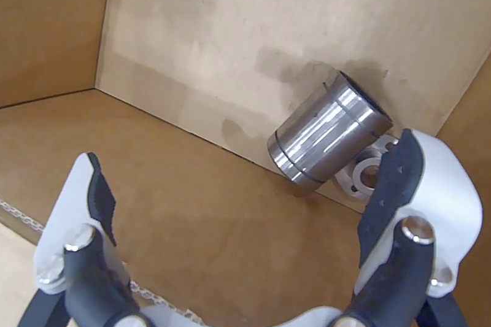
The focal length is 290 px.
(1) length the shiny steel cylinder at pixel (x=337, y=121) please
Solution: Estimated 7.3cm.
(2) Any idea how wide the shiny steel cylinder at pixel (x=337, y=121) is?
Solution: 4.8cm, roughly.
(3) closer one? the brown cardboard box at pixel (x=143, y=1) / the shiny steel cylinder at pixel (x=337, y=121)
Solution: I'd say the shiny steel cylinder.
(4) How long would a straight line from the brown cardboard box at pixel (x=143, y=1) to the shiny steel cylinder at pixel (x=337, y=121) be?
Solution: 18.6cm
